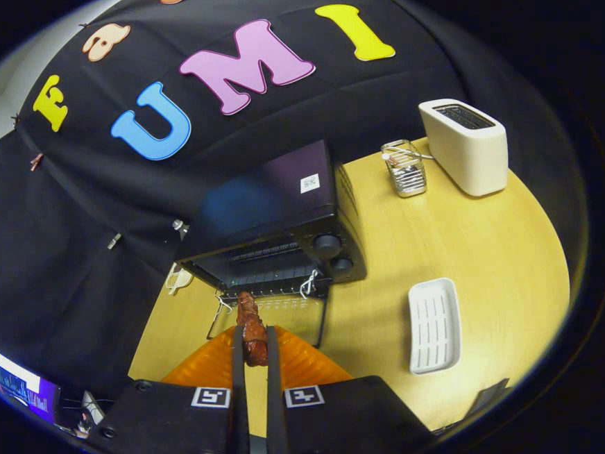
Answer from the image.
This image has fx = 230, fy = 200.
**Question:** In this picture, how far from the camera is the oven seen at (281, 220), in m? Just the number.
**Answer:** 0.319

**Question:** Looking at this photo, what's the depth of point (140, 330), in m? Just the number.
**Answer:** 0.844

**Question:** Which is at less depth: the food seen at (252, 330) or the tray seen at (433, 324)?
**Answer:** food

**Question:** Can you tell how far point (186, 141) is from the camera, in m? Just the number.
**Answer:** 0.710

